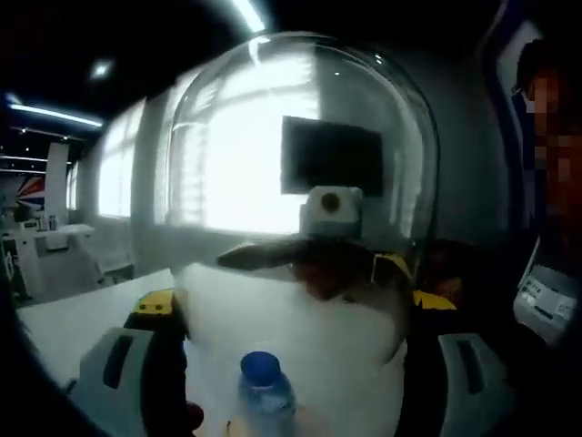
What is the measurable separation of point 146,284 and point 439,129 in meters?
1.963

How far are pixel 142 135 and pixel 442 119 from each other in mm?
3278

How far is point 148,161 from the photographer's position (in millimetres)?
1771

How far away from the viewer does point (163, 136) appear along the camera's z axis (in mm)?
1728

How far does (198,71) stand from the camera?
5.438ft

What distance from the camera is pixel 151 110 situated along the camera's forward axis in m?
1.823

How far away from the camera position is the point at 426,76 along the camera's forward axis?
97.6 centimetres

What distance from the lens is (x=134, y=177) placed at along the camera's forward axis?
1.834 metres

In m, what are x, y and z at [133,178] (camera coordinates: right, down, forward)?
(-2.153, -0.421, 1.837)

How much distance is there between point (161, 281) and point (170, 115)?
197.1 cm

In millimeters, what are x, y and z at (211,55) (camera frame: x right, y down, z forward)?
(-1053, -1920, 1632)

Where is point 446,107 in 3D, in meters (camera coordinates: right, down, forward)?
(1.119, -0.763, 0.939)

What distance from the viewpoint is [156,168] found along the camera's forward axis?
172.7cm

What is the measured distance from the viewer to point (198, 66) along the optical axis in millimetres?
1667

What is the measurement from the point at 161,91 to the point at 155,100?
150 millimetres

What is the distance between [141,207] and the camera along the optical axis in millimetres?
1773
